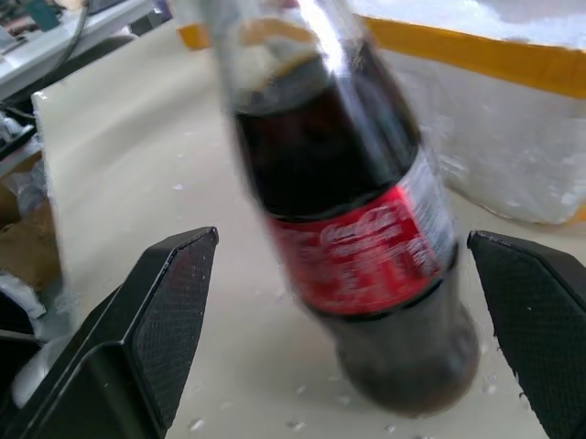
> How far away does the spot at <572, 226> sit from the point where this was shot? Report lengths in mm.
164
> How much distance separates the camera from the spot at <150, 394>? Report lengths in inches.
2.4
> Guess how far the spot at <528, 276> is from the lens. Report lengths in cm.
7.5
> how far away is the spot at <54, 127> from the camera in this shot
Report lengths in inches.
19.3
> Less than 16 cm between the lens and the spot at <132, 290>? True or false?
True
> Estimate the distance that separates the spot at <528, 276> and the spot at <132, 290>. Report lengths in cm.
8.0
